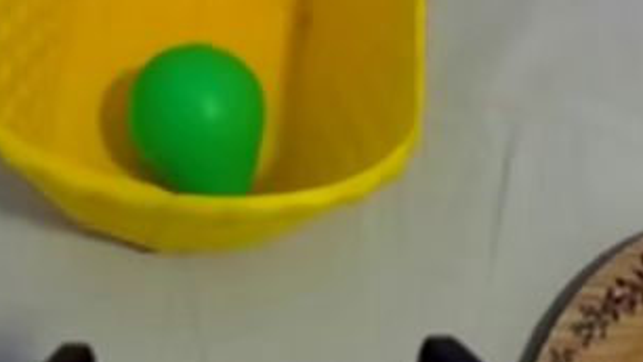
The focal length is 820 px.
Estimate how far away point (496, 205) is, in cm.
45.8
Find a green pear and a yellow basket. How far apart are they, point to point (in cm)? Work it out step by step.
Green pear: pixel (198, 118), depth ≈ 38.2 cm
Yellow basket: pixel (22, 19), depth ≈ 36.2 cm
Difference across the image ≈ 9.4 cm
Depth difference = 38.2 - 36.2 = 2.0 cm
Distance = √(difference across the image² + depth difference²) = √(9.4² + 2.0²) = 9.6 cm
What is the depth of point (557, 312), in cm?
44.0
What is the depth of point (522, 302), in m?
0.440
